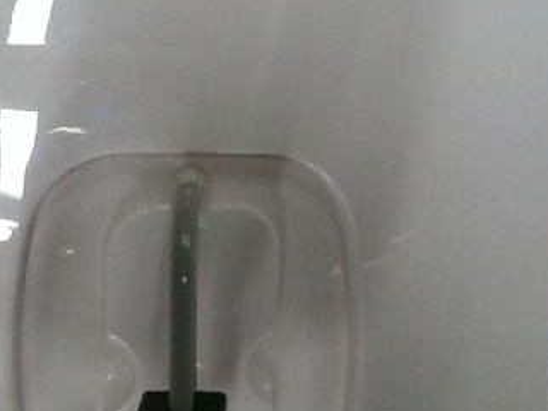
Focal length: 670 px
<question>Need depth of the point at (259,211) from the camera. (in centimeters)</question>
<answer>19.5cm.</answer>
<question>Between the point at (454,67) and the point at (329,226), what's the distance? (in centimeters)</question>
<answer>5.8cm.</answer>
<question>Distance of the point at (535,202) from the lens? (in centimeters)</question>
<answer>20.1cm.</answer>
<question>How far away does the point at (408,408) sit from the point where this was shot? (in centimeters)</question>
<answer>21.0cm.</answer>
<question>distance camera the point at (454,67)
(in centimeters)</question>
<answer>19.2cm.</answer>
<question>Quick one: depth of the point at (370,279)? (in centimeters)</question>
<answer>20.3cm.</answer>
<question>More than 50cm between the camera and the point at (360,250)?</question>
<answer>No.</answer>
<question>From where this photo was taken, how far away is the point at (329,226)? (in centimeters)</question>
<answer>20.0cm.</answer>
